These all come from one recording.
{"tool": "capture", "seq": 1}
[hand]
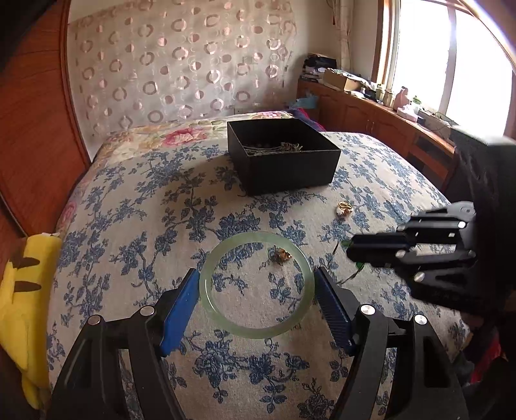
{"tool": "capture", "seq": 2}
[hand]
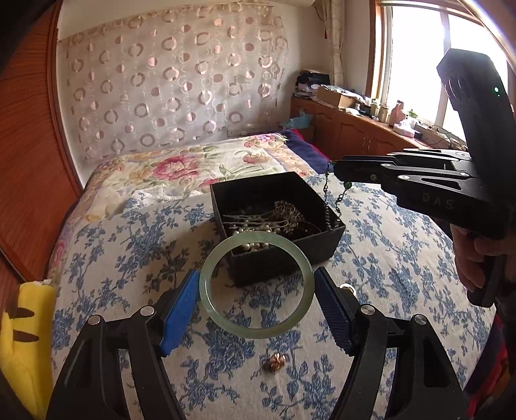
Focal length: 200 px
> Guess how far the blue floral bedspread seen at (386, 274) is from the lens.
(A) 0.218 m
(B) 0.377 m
A
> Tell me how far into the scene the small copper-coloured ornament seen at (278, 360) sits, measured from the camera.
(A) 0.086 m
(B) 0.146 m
B
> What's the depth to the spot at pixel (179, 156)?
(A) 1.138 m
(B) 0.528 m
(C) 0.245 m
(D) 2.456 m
A
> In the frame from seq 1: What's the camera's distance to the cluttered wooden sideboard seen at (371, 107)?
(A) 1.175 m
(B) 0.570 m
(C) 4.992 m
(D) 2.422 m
A
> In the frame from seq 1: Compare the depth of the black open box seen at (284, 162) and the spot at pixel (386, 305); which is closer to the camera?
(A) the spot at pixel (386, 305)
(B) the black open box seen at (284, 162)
A
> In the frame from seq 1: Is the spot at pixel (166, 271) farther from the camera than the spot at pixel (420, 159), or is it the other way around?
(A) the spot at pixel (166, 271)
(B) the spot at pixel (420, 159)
B
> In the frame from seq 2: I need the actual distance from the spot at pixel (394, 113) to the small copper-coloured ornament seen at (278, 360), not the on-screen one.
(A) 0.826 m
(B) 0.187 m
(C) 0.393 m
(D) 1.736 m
D
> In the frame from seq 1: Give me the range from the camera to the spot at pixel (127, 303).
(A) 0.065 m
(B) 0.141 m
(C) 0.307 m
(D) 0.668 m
B
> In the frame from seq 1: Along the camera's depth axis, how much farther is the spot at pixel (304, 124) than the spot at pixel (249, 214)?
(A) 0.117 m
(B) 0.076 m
B
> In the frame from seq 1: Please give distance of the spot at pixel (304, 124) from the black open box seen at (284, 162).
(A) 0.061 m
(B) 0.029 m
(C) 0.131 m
C
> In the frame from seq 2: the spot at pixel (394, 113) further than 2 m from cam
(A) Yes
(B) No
B
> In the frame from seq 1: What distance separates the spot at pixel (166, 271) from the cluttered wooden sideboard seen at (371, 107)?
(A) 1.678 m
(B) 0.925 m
A
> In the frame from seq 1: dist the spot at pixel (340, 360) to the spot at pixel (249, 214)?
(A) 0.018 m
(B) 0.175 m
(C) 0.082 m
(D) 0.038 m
B
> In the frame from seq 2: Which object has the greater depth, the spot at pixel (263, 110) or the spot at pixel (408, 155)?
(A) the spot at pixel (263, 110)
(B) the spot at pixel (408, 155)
A
